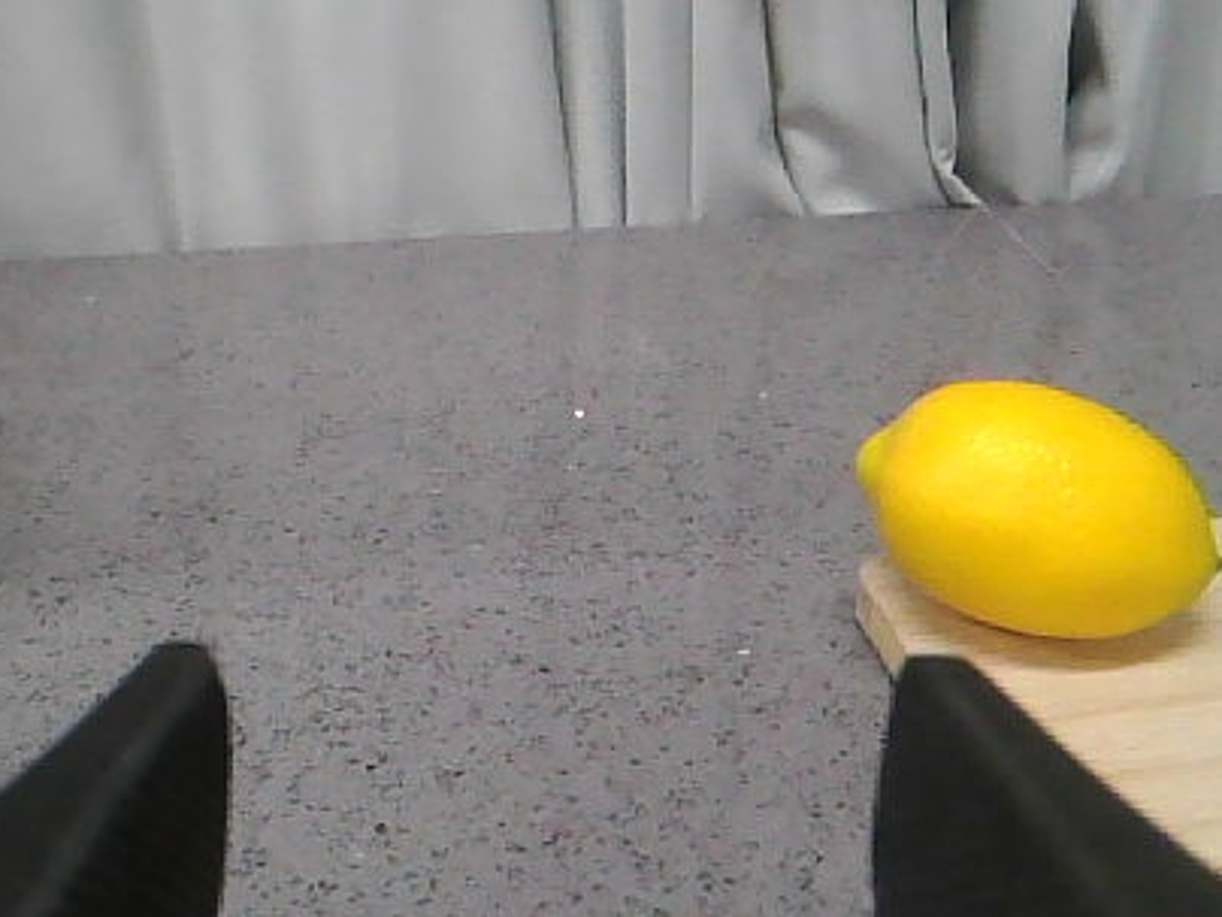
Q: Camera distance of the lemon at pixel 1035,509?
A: 37 cm
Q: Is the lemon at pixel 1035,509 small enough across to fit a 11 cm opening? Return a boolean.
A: true
